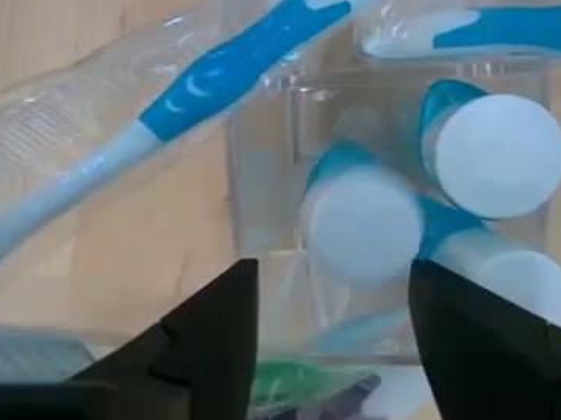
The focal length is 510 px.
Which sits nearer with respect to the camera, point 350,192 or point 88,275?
point 350,192

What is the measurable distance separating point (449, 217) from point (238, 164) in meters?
0.093

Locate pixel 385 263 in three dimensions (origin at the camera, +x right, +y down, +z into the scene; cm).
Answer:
(2.2, 1.1, 10.5)

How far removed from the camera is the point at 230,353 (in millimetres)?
78

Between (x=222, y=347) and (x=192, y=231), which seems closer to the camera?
(x=222, y=347)

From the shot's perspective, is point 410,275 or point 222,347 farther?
point 410,275

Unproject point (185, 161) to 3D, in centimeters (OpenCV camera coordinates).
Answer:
(-3.6, -1.9, 19.3)

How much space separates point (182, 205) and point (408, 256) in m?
0.114

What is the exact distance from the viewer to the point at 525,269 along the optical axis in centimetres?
10.2

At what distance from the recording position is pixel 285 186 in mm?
185

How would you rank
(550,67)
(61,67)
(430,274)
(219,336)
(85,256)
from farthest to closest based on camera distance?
(85,256) > (61,67) > (550,67) > (430,274) > (219,336)

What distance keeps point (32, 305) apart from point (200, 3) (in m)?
0.145

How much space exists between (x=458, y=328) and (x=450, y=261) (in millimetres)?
28

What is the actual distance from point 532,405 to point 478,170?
0.046 m

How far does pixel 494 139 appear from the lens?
0.095 meters

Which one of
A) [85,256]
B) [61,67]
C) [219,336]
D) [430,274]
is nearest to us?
[219,336]

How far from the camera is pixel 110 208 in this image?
0.203 metres

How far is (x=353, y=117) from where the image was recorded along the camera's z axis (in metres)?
0.172

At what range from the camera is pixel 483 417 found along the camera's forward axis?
0.251 ft

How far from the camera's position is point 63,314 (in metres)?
0.218

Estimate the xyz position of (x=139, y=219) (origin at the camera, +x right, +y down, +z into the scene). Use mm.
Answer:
(-56, 4, 202)

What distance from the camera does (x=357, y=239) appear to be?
0.105 metres

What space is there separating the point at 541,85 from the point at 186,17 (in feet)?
0.401
